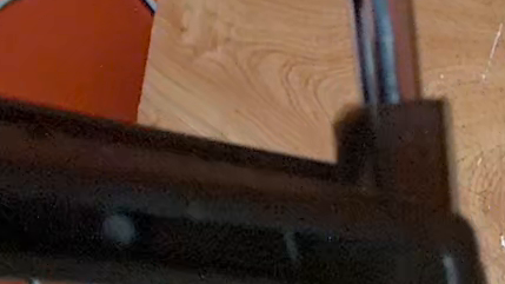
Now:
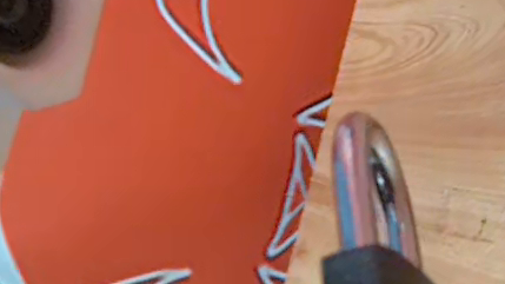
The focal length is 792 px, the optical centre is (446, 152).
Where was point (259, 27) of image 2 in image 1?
out of view
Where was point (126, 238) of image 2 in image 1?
out of view
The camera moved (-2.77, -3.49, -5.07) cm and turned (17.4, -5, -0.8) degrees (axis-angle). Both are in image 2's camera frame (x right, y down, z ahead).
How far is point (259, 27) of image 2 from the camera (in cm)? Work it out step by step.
Same point in image 1: out of view, so can't triangulate
Depth by eye ≈ 71.0 cm
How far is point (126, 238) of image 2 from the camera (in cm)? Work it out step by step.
Same point in image 1: out of view, so can't triangulate
Depth by eye ≈ 66.3 cm
